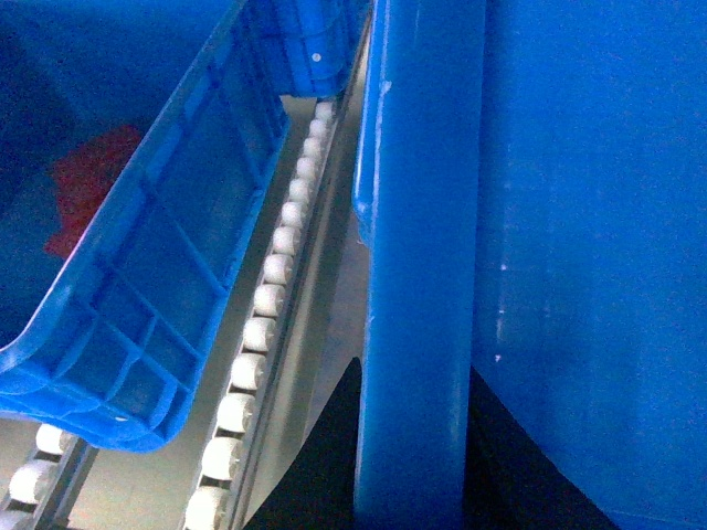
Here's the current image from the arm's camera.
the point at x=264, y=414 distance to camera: 36.7 cm
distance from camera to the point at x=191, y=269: 35.3 cm
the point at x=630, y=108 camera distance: 22.9 cm
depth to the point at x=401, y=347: 6.8 cm
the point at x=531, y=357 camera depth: 21.1 cm
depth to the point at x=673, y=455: 20.1 cm
